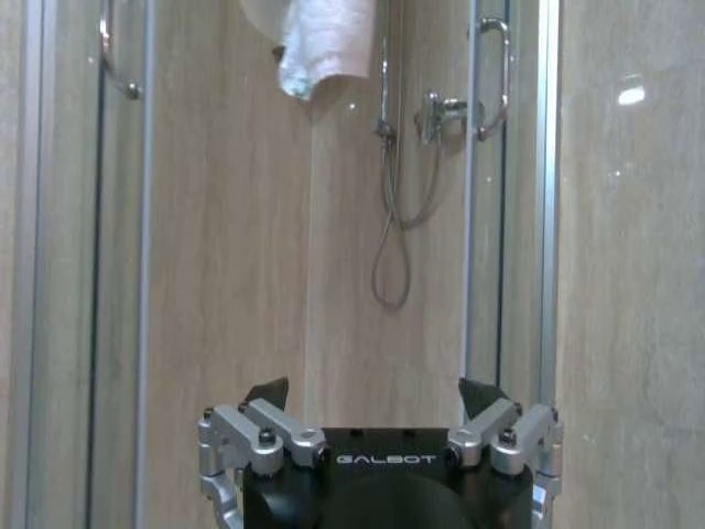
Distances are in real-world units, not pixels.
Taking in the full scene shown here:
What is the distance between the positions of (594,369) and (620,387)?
52mm

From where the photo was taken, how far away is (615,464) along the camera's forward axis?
75.5 centimetres

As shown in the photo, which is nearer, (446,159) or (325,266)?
(446,159)

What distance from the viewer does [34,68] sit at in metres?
0.716

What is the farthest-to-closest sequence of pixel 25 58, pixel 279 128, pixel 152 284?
1. pixel 279 128
2. pixel 152 284
3. pixel 25 58

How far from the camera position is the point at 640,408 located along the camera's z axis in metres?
0.734

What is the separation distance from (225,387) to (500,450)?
1095mm

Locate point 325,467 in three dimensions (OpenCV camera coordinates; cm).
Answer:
(-1.0, 4.8, 11.7)

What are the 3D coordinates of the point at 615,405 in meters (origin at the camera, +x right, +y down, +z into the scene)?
(0.555, 0.216, 0.759)

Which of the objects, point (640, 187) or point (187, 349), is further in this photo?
point (187, 349)

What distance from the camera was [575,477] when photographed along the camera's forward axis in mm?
796

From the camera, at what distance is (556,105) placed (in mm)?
813

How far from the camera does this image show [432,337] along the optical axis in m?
1.036

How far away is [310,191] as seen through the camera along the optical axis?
4.479ft

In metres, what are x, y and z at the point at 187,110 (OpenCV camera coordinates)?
(-0.473, -0.338, 1.008)

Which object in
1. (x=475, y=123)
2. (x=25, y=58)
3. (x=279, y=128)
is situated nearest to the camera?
(x=475, y=123)

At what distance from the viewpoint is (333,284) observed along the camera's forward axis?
1.276 metres

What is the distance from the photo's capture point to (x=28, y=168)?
706mm

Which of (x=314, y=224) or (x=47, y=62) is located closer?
(x=47, y=62)

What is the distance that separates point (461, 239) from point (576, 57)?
0.408m

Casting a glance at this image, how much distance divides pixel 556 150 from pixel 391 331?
0.579m

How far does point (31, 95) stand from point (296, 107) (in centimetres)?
71.0

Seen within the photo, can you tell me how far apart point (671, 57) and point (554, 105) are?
20.9 cm
